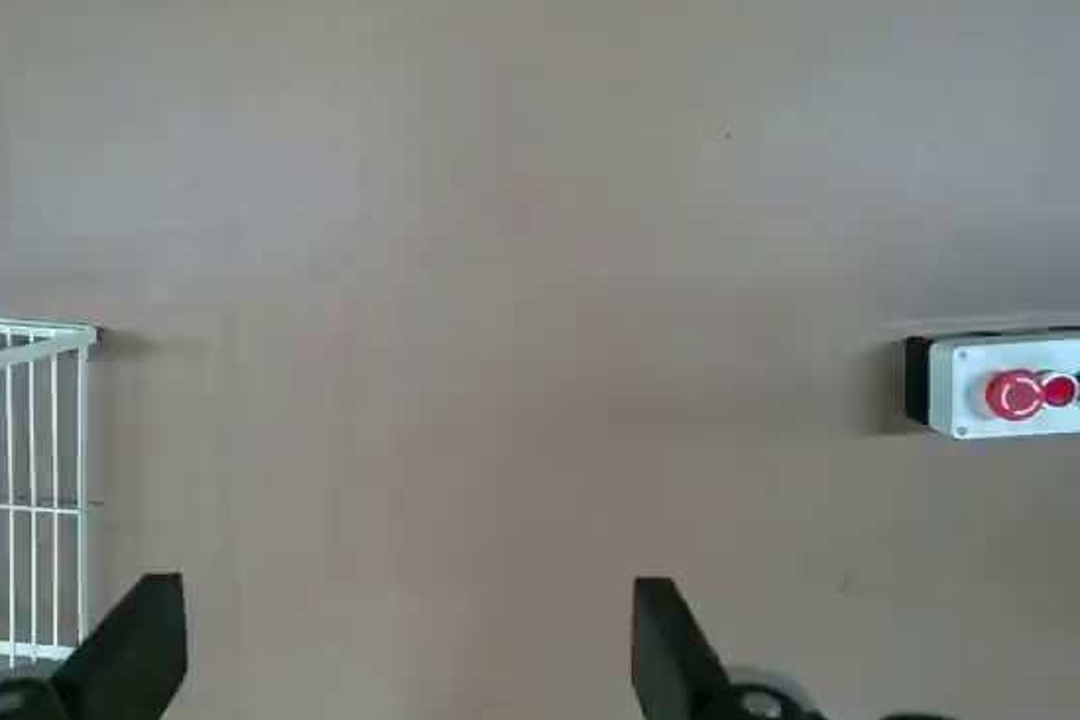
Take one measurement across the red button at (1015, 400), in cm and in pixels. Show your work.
True size ~ 3.6 cm
Endpoints: (1015, 370), (1015, 420)
Size in the image = 420 - 370 = 50 px
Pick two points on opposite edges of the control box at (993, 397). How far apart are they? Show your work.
True size ~ 7.8 cm
Endpoints: (990, 334), (996, 438)
Size in the image = sqrt((996 - 990)**2 + (438 - 334)**2) = 104 px
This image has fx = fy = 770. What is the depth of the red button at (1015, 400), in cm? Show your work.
Depth = focal length * true size / size in the image = 770 * 3.6 / 50 = 55.4 cm
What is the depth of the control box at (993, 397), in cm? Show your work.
Depth = focal length * true size / size in the image = 770 * 7.8 / 104 = 57.8 cm
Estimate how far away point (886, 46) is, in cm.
59.6
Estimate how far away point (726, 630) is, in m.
0.664
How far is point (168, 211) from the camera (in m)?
0.631
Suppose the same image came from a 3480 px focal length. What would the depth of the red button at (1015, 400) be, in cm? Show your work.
Depth = focal length * true size / size in the image = 3480 * 3.6 / 50 = 250.6 cm
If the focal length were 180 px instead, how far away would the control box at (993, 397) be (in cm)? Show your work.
Depth = focal length * true size / size in the image = 180 * 7.8 / 104 = 13.5 cm
